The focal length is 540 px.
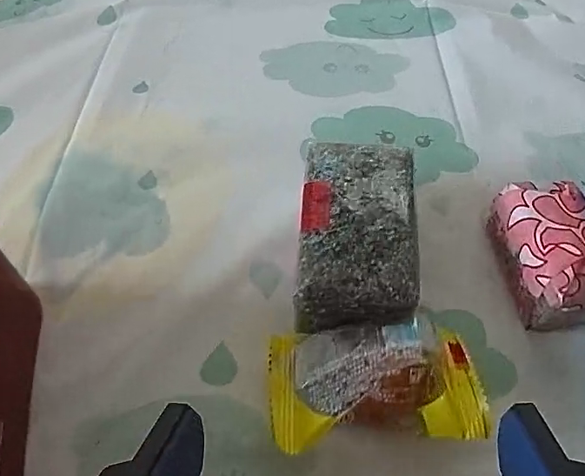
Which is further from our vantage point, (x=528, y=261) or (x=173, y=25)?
(x=173, y=25)

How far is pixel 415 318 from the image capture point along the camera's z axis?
0.150 meters

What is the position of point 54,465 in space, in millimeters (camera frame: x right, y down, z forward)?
(-75, 68, 143)

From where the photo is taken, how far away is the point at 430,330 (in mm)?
147

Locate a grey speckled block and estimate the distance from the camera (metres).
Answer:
(358, 236), 0.156 metres

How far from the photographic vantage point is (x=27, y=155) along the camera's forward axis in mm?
216

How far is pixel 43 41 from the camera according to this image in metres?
0.268

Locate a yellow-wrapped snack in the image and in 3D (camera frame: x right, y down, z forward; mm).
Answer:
(374, 384), at (21, 38, 134)

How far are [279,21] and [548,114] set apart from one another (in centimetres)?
14.4

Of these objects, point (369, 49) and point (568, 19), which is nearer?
point (369, 49)

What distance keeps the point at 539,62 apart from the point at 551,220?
0.439ft

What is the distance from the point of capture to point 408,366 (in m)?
0.135

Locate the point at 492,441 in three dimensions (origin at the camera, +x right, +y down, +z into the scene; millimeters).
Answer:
(59, 61, 145)

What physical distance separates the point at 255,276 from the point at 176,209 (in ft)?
0.139

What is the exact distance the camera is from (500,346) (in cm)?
16.2

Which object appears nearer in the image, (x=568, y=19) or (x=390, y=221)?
(x=390, y=221)

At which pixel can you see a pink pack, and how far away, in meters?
[548,253], 0.154 meters

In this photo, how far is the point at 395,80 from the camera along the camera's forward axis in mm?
238

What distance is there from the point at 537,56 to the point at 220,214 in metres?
0.188

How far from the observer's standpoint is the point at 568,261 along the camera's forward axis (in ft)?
0.495
